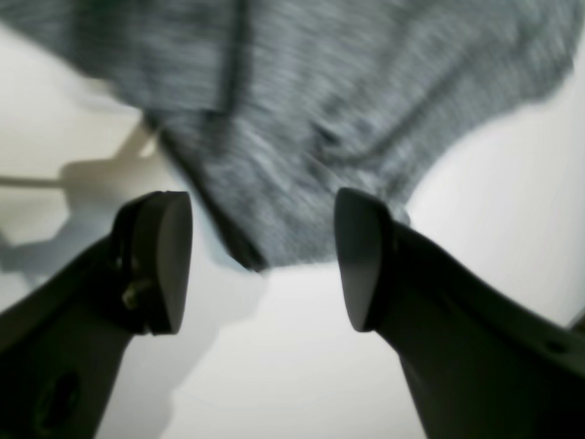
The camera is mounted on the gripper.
Relative to the camera, the surface at (x=370, y=341) sits at a depth of 11 inches.
Between the surface at (x=273, y=406) and the surface at (x=198, y=253), the lens is nearest to the surface at (x=198, y=253).
In terms of distance to the camera, between the surface at (x=461, y=250) and the surface at (x=391, y=64) the larger belongs to the surface at (x=461, y=250).
